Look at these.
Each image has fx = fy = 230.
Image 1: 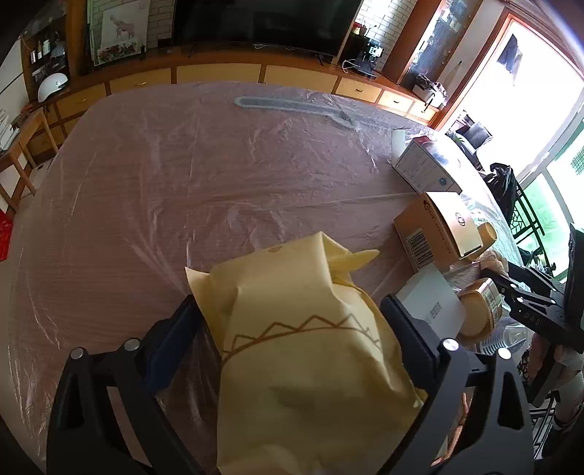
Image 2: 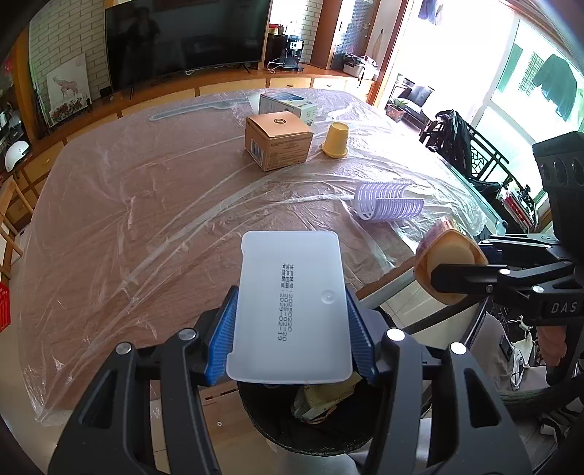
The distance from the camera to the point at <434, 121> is fifty-two inches.
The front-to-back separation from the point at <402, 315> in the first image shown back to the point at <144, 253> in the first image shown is one inch.
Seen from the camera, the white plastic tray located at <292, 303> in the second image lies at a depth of four inches.
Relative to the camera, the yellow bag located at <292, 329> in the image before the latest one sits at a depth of three inches.
